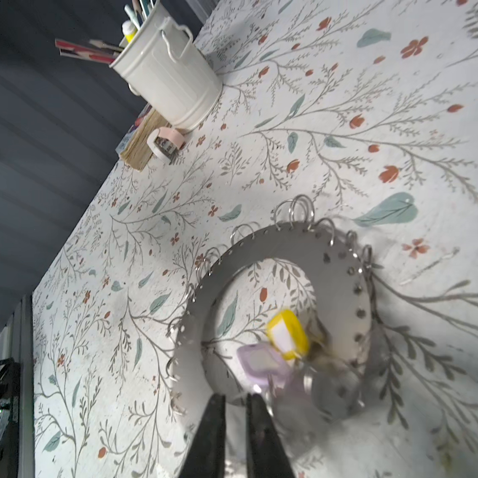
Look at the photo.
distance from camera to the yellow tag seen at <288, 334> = 139mm
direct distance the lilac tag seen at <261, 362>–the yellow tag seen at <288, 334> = 22mm
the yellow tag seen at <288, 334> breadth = 18mm
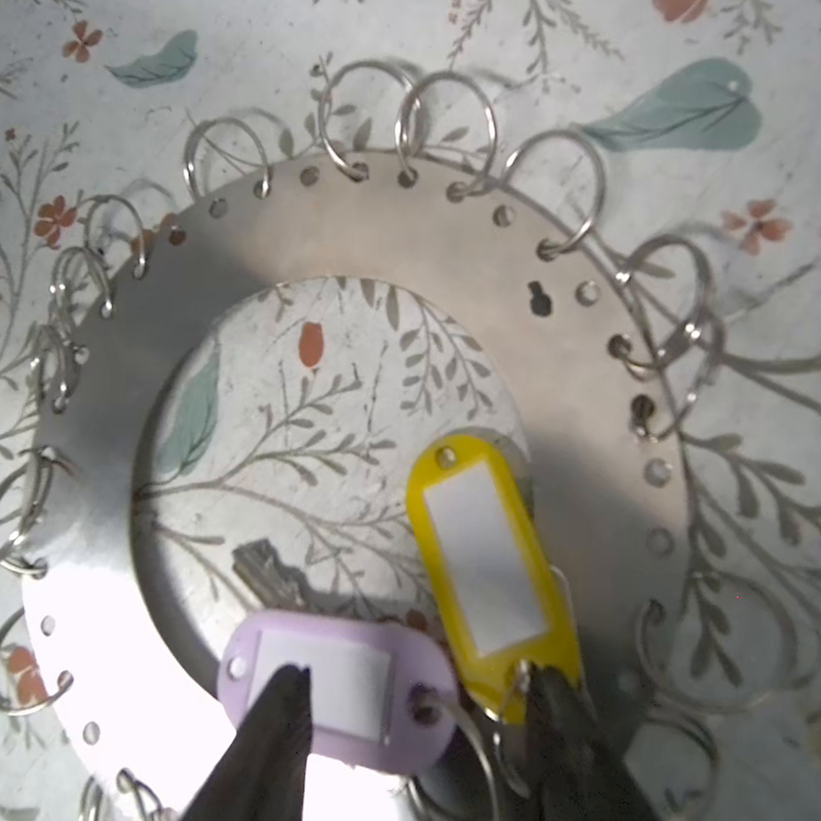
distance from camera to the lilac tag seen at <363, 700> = 109mm
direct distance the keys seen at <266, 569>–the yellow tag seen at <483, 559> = 47mm
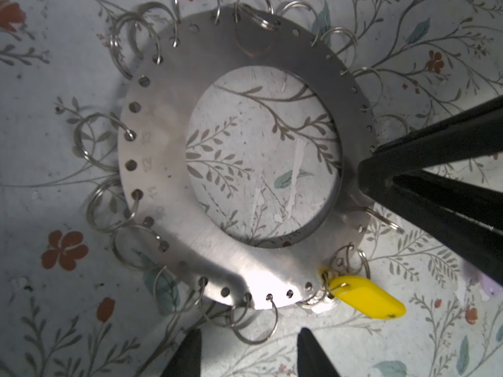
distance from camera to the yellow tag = 127mm
